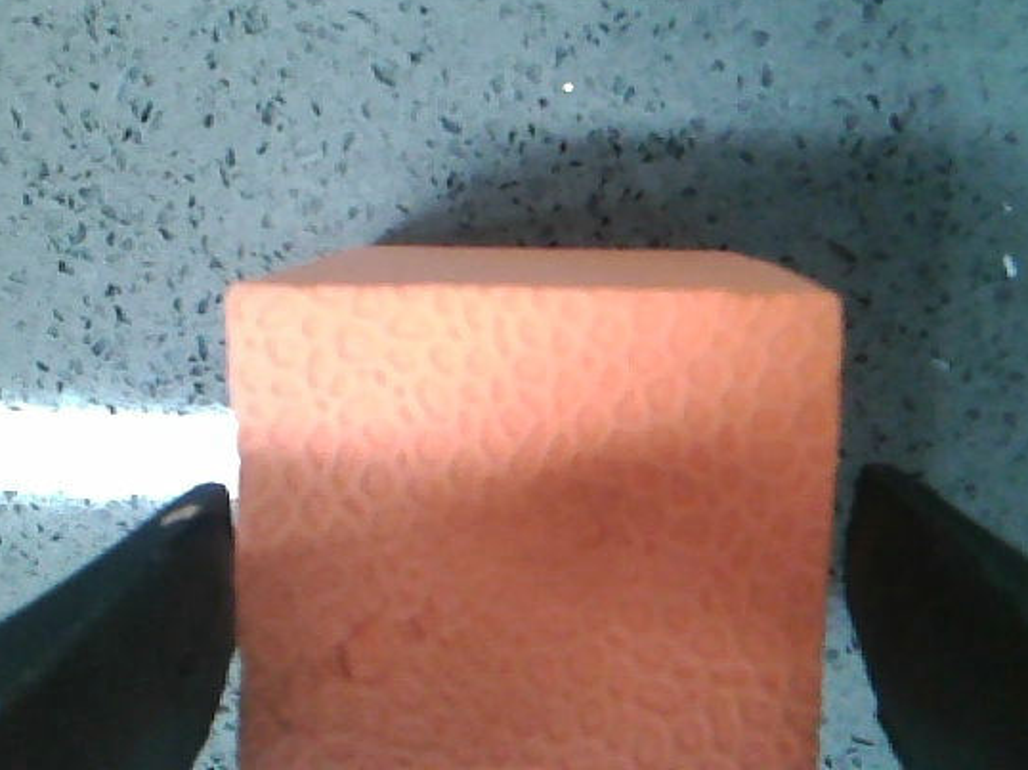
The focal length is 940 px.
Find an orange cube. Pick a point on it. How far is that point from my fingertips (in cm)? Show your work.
Where the fingertips would meet: at (564, 547), depth ≈ 11.7 cm
Orange cube: at (539, 472), depth ≈ 9.2 cm
Ahead = object depth − fingertip depth = 9.2 − 11.7 = -2.5 cm
Right of the fingertips ≈ -0.3 cm
Down from the fingertips ≈ -1.4 cm
Distance = √(ahead² + right² + down²) = √((-2.5)² + (-0.3)² + (-1.4)²) = 2.9 cm
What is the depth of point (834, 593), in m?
0.156
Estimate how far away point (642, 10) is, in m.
0.149
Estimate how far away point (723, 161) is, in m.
0.150
